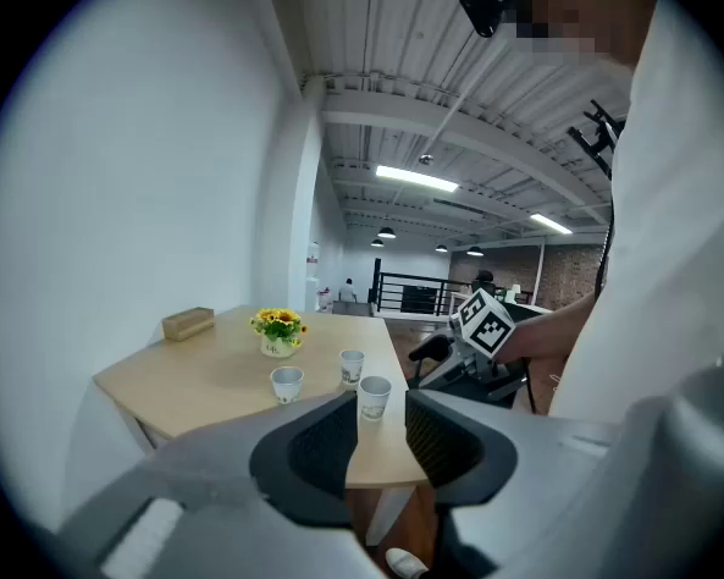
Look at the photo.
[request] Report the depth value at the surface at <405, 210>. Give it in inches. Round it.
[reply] 177
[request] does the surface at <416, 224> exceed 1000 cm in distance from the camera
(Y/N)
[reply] N.
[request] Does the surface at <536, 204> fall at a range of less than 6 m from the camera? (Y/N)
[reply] Y.
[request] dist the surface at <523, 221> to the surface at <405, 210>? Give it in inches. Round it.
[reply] 110
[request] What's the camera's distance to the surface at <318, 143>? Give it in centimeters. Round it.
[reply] 161
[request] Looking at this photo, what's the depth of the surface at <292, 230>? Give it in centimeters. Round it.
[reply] 145
